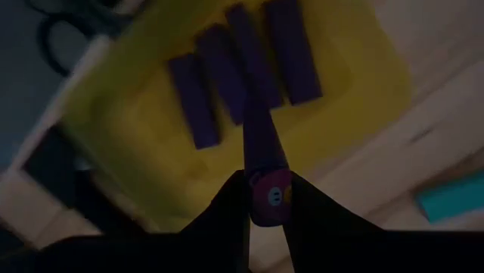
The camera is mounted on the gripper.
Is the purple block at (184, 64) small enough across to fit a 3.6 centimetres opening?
Yep
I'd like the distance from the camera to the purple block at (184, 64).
18.6 centimetres
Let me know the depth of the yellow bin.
22.1 centimetres
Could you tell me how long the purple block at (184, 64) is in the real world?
7.3 centimetres
